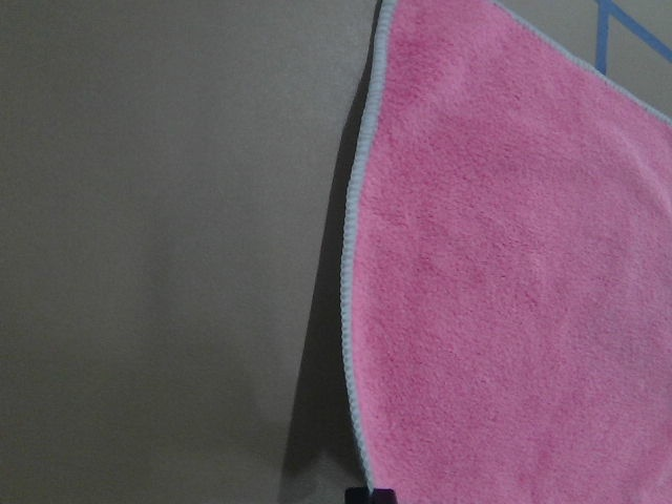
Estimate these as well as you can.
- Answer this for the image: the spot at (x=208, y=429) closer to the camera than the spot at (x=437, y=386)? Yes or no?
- yes
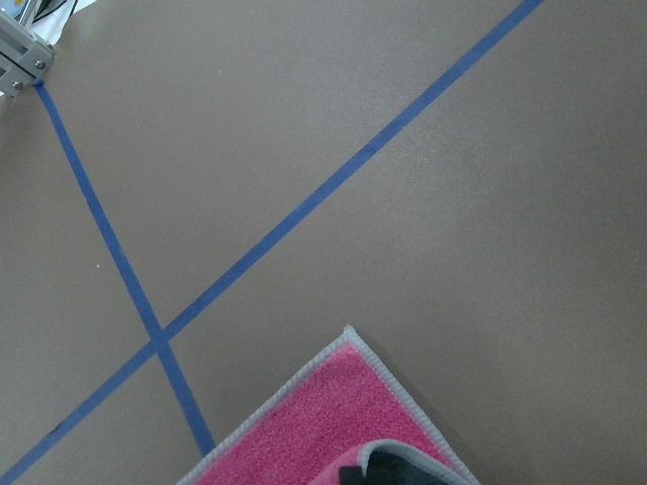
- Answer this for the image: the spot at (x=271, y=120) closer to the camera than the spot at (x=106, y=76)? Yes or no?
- yes
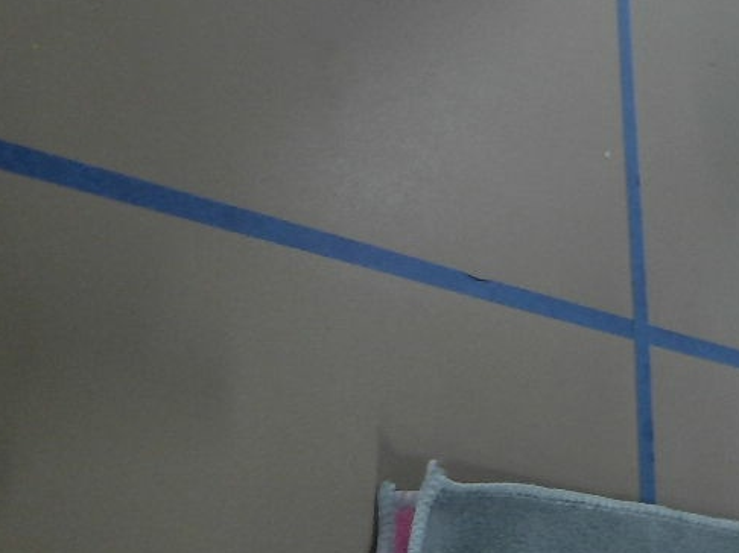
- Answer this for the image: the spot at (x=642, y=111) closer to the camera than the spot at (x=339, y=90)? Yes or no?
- no
